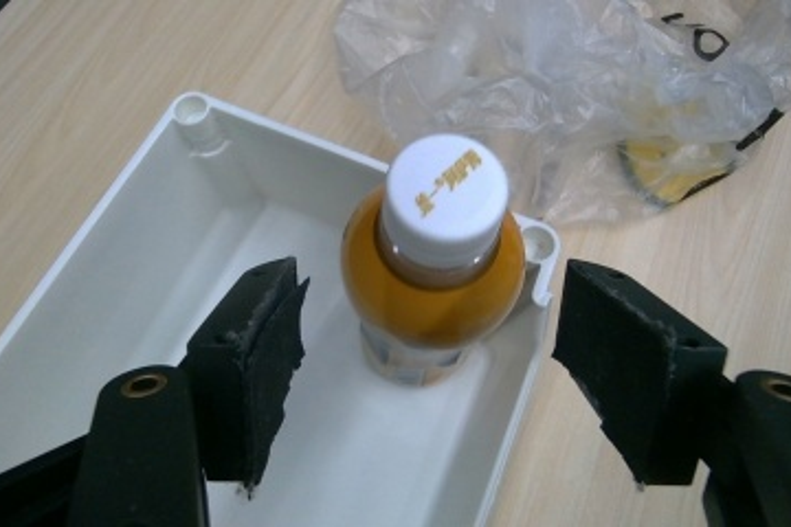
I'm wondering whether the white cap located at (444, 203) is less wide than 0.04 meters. Yes.
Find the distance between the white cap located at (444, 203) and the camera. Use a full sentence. Measured from the camera, the white cap located at (444, 203) is 0.111 meters away.
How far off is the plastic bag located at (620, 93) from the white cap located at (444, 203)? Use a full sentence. The real-world distance between the white cap located at (444, 203) and the plastic bag located at (620, 93) is approximately 0.207 meters.
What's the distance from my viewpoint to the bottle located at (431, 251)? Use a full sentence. Seen from the camera, the bottle located at (431, 251) lies at a depth of 0.115 meters.
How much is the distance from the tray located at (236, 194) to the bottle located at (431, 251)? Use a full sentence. The distance of the tray located at (236, 194) from the bottle located at (431, 251) is about 0.201 meters.
